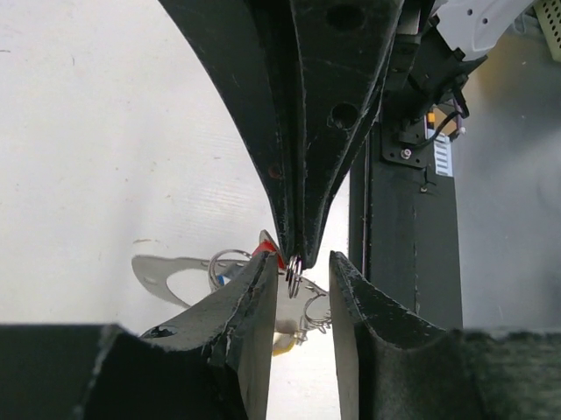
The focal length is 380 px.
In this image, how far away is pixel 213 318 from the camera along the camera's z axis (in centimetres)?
8.2

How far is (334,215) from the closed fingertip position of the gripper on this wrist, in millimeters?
323

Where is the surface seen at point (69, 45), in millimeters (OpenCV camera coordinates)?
(-245, -192, 458)

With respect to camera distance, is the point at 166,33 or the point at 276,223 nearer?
the point at 276,223

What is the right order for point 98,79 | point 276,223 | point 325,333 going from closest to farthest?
point 276,223 < point 325,333 < point 98,79

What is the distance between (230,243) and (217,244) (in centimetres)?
1.4

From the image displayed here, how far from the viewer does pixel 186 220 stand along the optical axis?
42.3 cm

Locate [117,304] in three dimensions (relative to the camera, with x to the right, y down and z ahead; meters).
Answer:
(-0.159, 0.093, 0.381)

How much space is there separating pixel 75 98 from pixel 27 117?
52mm

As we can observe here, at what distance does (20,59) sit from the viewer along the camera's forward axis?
439 mm

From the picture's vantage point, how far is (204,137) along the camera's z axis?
459 millimetres

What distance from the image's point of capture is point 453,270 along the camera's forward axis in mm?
480

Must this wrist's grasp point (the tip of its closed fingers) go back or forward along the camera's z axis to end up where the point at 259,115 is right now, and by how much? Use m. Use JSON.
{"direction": "back", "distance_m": 0.034}

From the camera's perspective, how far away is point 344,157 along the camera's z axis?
123mm

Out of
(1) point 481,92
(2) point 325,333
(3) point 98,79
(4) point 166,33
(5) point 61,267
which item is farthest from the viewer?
(1) point 481,92

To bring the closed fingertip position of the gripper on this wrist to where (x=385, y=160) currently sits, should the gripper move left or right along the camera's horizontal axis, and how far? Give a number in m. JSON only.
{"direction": "right", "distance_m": 0.133}

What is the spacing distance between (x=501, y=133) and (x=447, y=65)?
9.05 inches

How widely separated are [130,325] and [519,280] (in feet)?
1.614

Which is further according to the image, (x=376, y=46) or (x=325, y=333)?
(x=325, y=333)

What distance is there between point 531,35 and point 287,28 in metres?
0.800

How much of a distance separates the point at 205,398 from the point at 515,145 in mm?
668

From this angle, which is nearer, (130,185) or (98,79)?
(130,185)

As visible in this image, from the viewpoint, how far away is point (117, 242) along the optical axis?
1.312 ft

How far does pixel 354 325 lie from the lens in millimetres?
78

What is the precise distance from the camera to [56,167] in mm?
410

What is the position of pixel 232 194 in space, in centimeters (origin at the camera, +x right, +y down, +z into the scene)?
(-5.4, -1.8, 44.4)

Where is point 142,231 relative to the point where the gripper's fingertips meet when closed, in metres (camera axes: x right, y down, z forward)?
(-0.153, 0.003, 0.260)
